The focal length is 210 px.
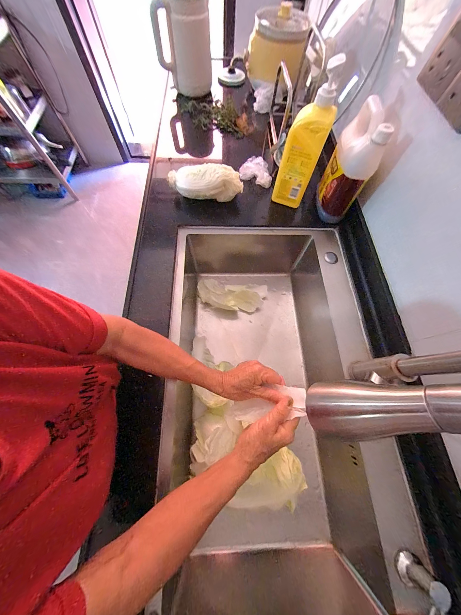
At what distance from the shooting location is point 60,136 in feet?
5.258

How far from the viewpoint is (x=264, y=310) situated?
0.702 metres

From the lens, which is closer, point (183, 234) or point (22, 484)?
point (22, 484)

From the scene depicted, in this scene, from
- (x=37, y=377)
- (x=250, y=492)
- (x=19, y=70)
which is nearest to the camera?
(x=37, y=377)

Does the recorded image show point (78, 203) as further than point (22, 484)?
Yes

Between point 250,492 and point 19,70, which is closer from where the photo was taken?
point 250,492

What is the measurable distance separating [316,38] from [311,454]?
1220mm

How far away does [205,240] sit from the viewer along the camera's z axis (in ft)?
2.049

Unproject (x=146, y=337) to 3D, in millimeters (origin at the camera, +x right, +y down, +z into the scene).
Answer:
(-134, 48, 334)

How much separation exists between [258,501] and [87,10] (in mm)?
2467

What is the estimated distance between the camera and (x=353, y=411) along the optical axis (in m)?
0.173

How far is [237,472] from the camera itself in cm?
29.7

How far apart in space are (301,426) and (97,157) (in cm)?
245.5

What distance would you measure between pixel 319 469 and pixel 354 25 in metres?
1.235

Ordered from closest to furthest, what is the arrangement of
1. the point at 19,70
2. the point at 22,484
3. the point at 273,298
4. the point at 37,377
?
the point at 22,484, the point at 37,377, the point at 273,298, the point at 19,70

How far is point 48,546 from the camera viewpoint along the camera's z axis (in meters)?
0.185

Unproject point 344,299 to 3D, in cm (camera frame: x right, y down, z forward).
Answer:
(28.4, -2.0, 52.1)

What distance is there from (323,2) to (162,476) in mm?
1578

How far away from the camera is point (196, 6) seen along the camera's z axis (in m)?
0.660

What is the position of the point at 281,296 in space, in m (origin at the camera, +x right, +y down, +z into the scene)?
(0.175, -0.038, 0.717)

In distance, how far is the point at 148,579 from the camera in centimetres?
24.0

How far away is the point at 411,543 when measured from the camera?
0.353m

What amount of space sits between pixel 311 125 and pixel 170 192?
0.374 m
